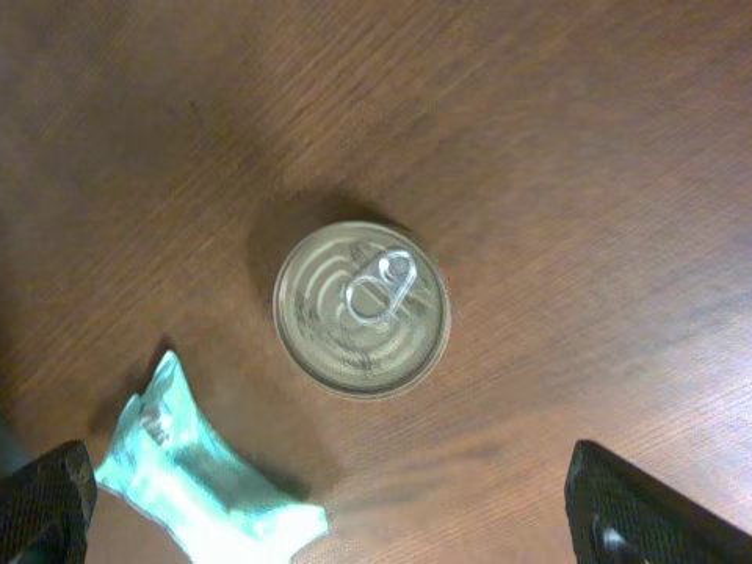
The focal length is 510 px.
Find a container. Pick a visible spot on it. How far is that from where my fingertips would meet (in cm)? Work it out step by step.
Where the fingertips would meet: at (332, 467), depth ≈ 9.5 cm
Container: at (361, 300), depth ≈ 21.5 cm
Forward = object depth − fingertip depth = 21.5 − 9.5 = 12.0 cm
Right of the fingertips ≈ 1.2 cm
Down from the fingertips ≈ -2.7 cm
Total distance = √(forward² + right² + down²) = √(12.0² + 1.2² + (-2.7)²) = 12.4 cm
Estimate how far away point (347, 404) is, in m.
0.260
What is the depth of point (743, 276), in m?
0.201
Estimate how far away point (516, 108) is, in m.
0.215
